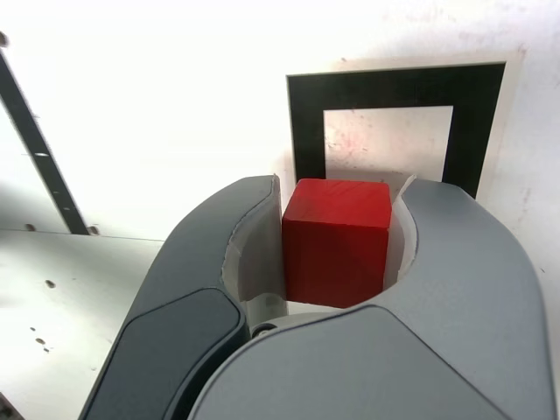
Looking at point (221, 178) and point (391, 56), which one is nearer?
point (391, 56)

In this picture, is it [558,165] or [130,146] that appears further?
[130,146]

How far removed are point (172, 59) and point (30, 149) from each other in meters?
0.135

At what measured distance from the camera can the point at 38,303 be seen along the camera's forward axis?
0.344m

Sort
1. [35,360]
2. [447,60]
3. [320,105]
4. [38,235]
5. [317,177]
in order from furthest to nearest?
[35,360]
[38,235]
[317,177]
[320,105]
[447,60]

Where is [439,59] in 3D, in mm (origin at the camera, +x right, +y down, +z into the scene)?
(73, -68, 152)

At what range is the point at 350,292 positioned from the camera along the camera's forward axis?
0.128m

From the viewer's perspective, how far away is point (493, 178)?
0.174 meters

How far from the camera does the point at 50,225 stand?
0.275m

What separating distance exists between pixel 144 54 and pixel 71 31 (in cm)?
4.4

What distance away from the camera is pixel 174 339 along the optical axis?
6.6cm

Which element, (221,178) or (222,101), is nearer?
(222,101)

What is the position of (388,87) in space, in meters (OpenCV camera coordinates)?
(0.054, -0.059, 0.163)

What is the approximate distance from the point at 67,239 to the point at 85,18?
0.175 meters

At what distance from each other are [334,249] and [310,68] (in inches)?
3.72

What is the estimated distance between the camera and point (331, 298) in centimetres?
13.2

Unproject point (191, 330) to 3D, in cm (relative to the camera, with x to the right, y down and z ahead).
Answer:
(-1.7, 2.4, 6.7)

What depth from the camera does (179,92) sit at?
18.9 centimetres

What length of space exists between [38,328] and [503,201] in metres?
0.450

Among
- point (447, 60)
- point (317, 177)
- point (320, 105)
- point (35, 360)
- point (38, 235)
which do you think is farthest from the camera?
point (35, 360)

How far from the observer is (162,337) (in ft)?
0.218

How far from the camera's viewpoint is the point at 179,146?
20.7cm

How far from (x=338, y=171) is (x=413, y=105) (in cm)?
5.1
